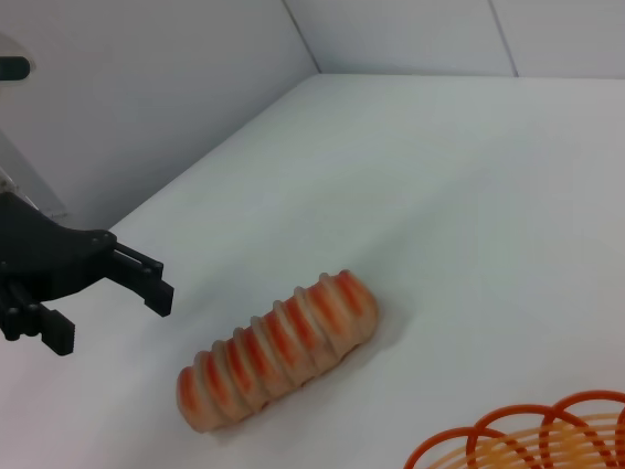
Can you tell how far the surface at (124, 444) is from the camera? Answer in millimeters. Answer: Maybe 506 mm.
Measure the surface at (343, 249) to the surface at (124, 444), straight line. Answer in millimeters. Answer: Around 231 mm, point to point.
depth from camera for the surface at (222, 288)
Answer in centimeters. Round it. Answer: About 62 cm from the camera.
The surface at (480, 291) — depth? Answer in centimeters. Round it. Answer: Looks like 44 cm.
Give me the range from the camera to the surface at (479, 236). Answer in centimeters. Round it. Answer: I'd say 49 cm.
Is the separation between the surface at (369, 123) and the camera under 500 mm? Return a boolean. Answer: False
